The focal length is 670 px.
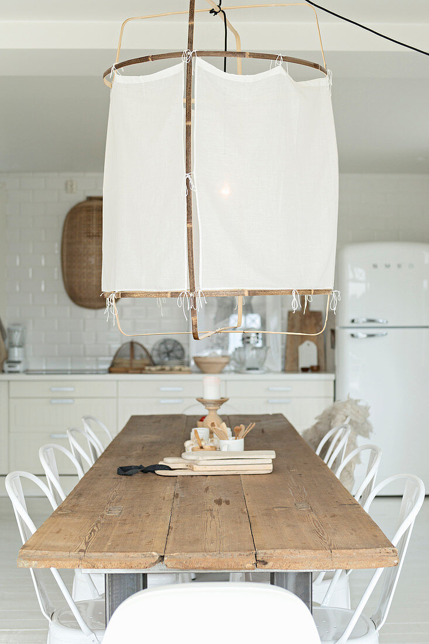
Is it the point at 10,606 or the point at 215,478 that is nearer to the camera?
the point at 215,478

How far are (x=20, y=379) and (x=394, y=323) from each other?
114 inches

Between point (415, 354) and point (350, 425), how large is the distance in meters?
2.05

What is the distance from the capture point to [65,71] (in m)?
3.21

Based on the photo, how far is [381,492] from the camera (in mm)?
5148

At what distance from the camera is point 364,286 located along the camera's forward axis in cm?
507

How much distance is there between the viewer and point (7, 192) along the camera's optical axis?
580 centimetres

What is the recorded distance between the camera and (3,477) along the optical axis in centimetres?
530

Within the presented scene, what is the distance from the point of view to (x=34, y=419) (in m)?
5.21

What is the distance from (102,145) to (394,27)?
8.14 ft

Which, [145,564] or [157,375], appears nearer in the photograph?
[145,564]

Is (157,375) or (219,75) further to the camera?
(157,375)

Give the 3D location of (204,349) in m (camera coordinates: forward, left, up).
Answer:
(5.64, 0.08, -0.23)

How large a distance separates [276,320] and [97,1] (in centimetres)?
338

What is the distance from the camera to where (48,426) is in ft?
17.1

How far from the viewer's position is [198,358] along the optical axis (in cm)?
464

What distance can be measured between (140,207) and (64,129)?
2854 millimetres

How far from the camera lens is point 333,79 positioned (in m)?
3.50

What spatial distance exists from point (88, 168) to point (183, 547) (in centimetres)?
463

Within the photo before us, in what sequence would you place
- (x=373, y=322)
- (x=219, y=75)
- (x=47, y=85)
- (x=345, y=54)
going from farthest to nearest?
(x=373, y=322) → (x=47, y=85) → (x=345, y=54) → (x=219, y=75)

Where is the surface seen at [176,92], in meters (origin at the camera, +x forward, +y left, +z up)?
(1.86, 0.11, 0.64)

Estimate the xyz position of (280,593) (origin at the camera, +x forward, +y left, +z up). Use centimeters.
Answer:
(116, -11, -47)

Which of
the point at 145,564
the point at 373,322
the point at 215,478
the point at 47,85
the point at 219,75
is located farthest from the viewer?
the point at 373,322
